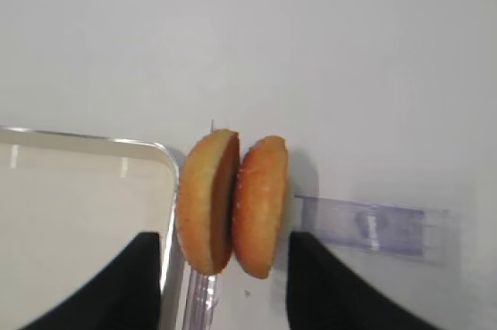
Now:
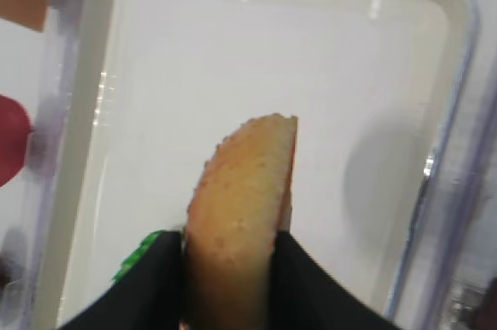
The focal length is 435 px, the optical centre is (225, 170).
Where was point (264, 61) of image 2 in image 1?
[44, 216]
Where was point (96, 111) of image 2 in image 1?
out of view
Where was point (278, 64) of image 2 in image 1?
[55, 217]
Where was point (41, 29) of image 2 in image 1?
out of view
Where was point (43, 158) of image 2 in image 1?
out of view
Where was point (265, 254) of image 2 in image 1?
moved
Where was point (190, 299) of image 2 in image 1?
moved
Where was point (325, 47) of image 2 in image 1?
[91, 201]
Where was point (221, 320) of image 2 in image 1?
moved
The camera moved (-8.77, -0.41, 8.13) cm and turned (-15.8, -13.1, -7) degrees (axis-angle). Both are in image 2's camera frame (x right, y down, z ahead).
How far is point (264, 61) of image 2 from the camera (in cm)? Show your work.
In image 1: (44, 216)
Lens distortion: small
Corrected for the turn = (44, 216) rotated by (15.8, 13.1, 7) degrees = (154, 80)
Parallax in x = 154 - 264 = -110 px
Pixels from centre = 154 - 225 = -71 px
Depth = (focal length * move right - pixels from centre * move ahead) / parallax = (435 * (-8.77) - (-71) * 8.13) / (-110) = (-3814.95 - (-577.23)) / (-110) = -3237.72 / (-110) = 29.4 cm
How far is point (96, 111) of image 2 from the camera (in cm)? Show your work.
In image 1: out of view, so can't triangulate
Depth ~ 34.8 cm
